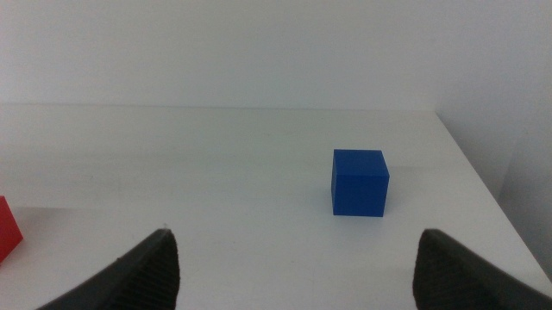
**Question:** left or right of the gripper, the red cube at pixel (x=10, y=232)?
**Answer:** Left

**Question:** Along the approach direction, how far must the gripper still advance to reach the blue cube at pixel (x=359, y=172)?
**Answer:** Approximately 24 centimetres

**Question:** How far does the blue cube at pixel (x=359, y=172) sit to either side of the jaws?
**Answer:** Right by 7 centimetres

